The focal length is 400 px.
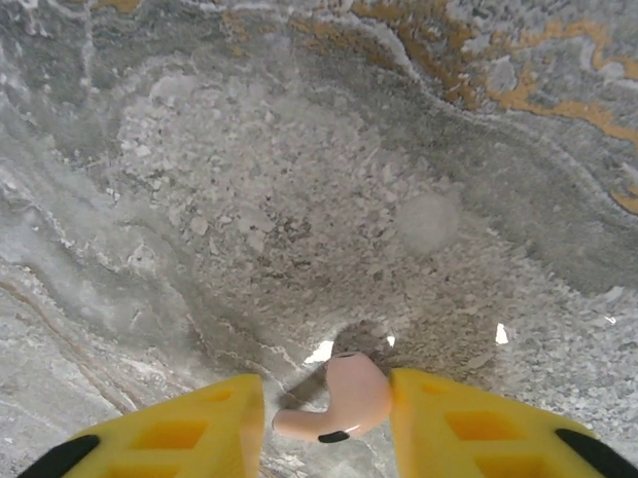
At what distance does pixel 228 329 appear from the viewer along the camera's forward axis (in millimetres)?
96

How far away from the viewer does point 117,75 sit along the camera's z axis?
3.08 inches

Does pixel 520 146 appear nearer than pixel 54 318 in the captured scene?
Yes

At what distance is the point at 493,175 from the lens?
74 mm

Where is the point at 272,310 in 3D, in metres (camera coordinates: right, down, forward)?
(-0.011, 0.017, 0.092)

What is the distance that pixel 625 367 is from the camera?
0.275ft

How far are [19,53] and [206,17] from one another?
0.132 ft

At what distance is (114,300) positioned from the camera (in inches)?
3.87

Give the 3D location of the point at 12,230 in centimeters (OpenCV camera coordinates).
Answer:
(-7.3, -0.2, 9.5)

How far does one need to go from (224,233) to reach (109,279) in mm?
33

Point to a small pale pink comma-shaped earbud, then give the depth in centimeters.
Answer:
(341, 399), 8.7 centimeters

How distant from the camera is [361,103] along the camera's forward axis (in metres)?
0.073

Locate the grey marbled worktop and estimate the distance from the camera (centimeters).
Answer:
[299,145], 7.8 centimeters

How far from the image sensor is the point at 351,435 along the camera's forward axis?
0.284ft

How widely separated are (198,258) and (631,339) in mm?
93

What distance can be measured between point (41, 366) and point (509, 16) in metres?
0.137

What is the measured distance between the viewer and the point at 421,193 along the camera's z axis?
0.077m
